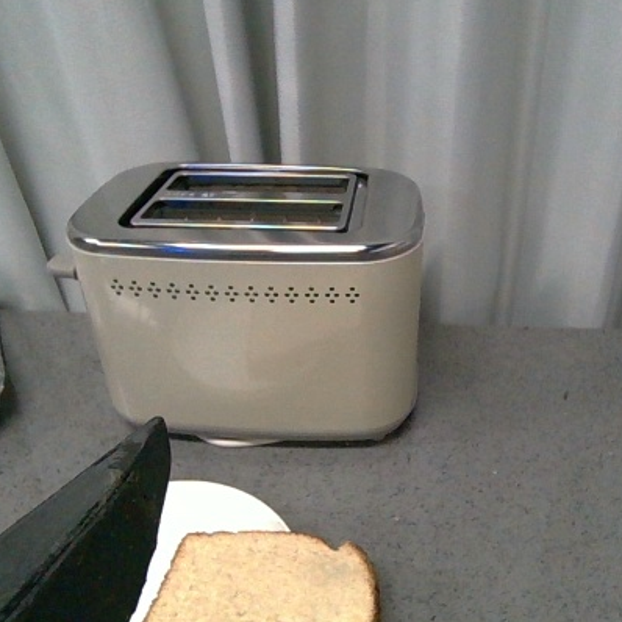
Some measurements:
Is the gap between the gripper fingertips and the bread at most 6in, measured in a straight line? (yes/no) no
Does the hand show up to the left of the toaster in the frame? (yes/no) no
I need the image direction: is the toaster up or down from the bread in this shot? up
